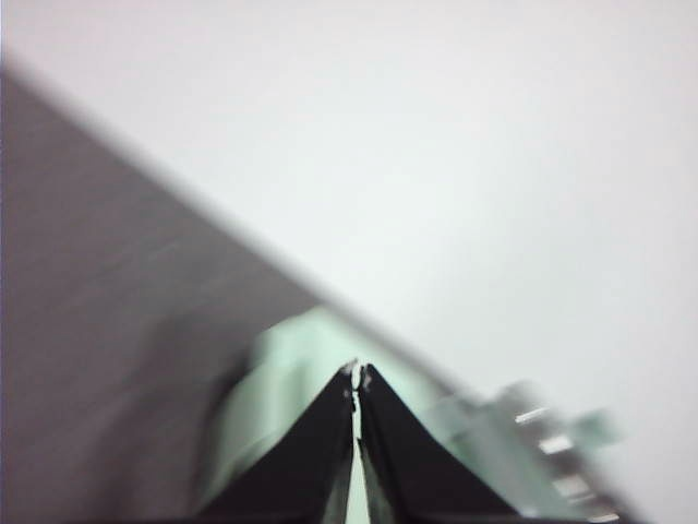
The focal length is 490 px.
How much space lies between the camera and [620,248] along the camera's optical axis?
0.85 m

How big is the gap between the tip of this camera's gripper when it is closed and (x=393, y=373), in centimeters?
34.1

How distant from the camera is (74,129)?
0.62 meters

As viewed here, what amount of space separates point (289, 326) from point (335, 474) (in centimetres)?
31.8

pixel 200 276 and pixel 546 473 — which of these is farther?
pixel 200 276

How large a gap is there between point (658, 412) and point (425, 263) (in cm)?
63.8

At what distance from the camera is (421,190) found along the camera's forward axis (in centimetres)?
75.6

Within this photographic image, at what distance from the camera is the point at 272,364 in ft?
1.15

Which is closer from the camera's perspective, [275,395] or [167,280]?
[275,395]

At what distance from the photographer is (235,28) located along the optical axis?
0.63 m

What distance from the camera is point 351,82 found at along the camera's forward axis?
2.231ft

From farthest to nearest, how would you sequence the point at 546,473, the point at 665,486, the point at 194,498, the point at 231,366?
the point at 665,486 → the point at 231,366 → the point at 546,473 → the point at 194,498

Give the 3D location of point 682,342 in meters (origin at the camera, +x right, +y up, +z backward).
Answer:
(0.629, -0.154, -0.963)

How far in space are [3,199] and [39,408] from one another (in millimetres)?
218

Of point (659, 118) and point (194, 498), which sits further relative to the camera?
point (659, 118)

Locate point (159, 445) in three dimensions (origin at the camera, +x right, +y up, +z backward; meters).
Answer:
(-0.127, -0.118, -0.322)

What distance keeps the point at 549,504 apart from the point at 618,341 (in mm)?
661

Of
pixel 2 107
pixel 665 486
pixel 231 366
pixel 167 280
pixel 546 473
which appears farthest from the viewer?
pixel 665 486

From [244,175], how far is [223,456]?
46.7 cm

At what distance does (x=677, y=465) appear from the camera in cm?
111.0

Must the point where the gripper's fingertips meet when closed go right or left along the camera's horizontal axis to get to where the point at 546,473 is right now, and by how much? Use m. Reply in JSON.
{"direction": "right", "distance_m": 0.144}

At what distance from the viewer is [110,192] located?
556 millimetres

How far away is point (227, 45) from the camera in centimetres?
63.7

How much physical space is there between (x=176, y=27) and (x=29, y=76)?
0.19 meters

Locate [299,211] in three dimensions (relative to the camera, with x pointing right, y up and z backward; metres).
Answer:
(-0.086, 0.077, -0.739)

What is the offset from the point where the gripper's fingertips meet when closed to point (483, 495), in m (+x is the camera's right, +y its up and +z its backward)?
(0.017, -0.003, 0.053)

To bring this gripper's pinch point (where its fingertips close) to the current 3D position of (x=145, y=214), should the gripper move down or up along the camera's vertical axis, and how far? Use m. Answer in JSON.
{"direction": "up", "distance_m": 0.085}
